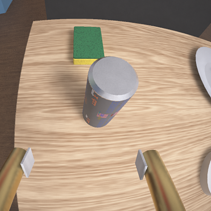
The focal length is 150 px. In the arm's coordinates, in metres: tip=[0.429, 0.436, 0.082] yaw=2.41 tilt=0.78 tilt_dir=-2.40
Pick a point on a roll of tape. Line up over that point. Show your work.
Roll of tape: at (208, 172)
Going straight down, the gripper lands at: (79, 157)
Gap right in the picture ~ 0.265 m
Gap up in the picture ~ -0.057 m
Picture right, in the arm's axes = (cos(yaw), sin(yaw)) = (cos(2.41), sin(2.41)) = (-0.744, 0.668)
Picture up, in the arm's axes = (-sin(yaw), cos(yaw)) = (-0.668, -0.744)
Move = gap right * picture right + gap up * picture up = 0.265 * (-0.744, 0.668) + (-0.057) * (-0.668, -0.744) = (-0.159, 0.219) m
Target = tip + move = (0.429, 0.436) + (-0.159, 0.219) = (0.270, 0.655) m
Distance to move = sqrt((-0.159)**2 + 0.219**2) = 0.271 m
Lined up already (within 0.02 m)? 0.271 >= 0.02, so no
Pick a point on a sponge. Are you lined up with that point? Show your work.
Sponge: at (87, 45)
Going straight down, the gripper lands at: (79, 157)
Gap right in the picture ~ 0.009 m
Gap up in the picture ~ 0.215 m
Picture right, in the arm's axes = (cos(yaw), sin(yaw)) = (cos(2.41), sin(2.41)) = (-0.744, 0.668)
Picture up, in the arm's axes = (-sin(yaw), cos(yaw)) = (-0.668, -0.744)
Move = gap right * picture right + gap up * picture up = 0.009 * (-0.744, 0.668) + 0.215 * (-0.668, -0.744) = (-0.150, -0.154) m
Target = tip + move = (0.429, 0.436) + (-0.150, -0.154) = (0.279, 0.282) m
Distance to move = sqrt((-0.150)**2 + (-0.154)**2) = 0.215 m
Lined up (within 0.02 m)? 0.215 >= 0.02, so no
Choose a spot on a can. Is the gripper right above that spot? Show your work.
Can: at (108, 89)
Going straight down, the gripper lands at: (79, 157)
Gap right in the picture ~ 0.022 m
Gap up in the picture ~ 0.060 m
Picture right, in the arm's axes = (cos(yaw), sin(yaw)) = (cos(2.41), sin(2.41)) = (-0.744, 0.668)
Picture up, in the arm's axes = (-sin(yaw), cos(yaw)) = (-0.668, -0.744)
Move = gap right * picture right + gap up * picture up = 0.022 * (-0.744, 0.668) + 0.060 * (-0.668, -0.744) = (-0.056, -0.030) m
Target = tip + move = (0.429, 0.436) + (-0.056, -0.030) = (0.373, 0.406) m
Distance to move = sqrt((-0.056)**2 + (-0.030)**2) = 0.064 m
Lined up (within 0.02 m)? 0.064 >= 0.02, so no
